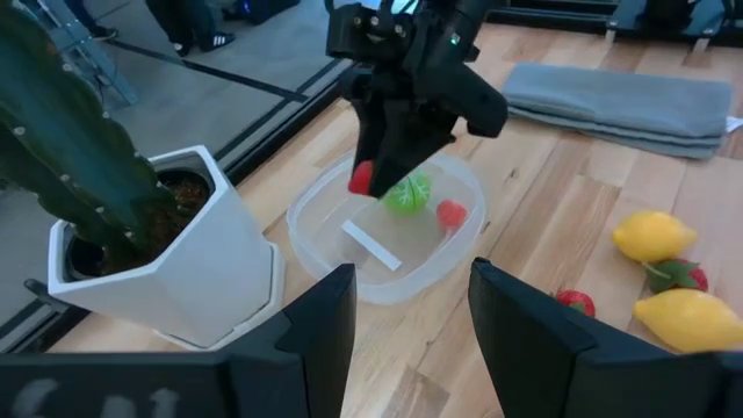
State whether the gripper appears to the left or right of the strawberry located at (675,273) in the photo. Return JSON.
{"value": "left"}

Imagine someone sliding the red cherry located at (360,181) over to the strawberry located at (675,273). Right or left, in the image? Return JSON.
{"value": "right"}

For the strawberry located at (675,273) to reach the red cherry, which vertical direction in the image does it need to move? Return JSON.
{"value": "up"}

